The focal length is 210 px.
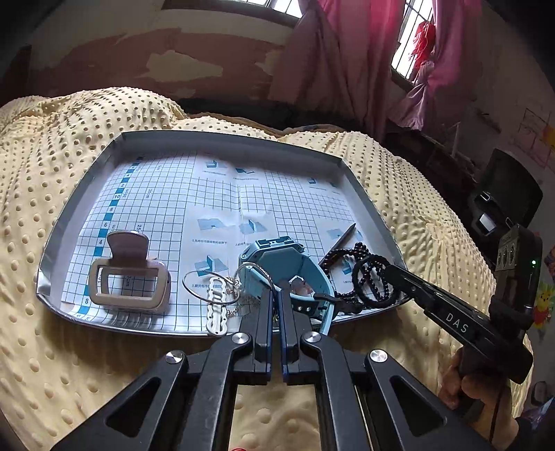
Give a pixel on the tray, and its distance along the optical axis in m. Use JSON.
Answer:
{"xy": [222, 142], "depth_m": 0.267}

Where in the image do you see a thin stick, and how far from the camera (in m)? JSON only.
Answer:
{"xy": [338, 243], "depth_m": 0.237}

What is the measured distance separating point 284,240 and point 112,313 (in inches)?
5.86

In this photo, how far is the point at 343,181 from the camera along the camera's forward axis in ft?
1.043

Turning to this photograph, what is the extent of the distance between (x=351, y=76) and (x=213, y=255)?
1086mm

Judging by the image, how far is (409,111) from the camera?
0.918m

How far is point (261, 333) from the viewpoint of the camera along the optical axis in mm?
84

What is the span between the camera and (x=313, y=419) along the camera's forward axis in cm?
11.0

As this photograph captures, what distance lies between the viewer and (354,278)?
199 mm

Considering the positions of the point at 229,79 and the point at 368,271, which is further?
the point at 229,79

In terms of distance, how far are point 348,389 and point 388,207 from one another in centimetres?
32.9

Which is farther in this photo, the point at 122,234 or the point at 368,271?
the point at 368,271

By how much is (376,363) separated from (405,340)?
0.519ft

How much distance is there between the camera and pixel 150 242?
16.8 centimetres

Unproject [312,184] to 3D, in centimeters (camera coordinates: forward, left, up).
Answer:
(30.1, -5.6, 8.3)

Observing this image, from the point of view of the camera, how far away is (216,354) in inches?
2.69

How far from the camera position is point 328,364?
6.3 centimetres

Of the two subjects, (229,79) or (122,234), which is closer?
(122,234)

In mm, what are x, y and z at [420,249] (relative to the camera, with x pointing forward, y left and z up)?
(280, -231, -11)
